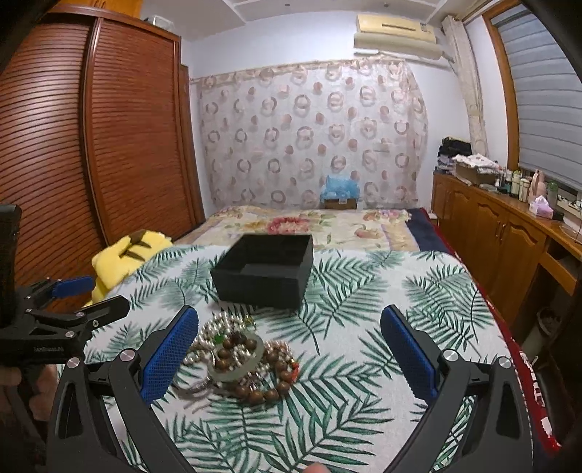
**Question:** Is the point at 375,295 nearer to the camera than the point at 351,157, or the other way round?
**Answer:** Looks like the point at 375,295.

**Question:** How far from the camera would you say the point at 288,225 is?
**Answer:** Maybe 1.35 meters.

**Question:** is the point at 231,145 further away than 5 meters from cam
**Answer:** No

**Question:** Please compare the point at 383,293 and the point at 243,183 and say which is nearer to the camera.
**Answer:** the point at 383,293

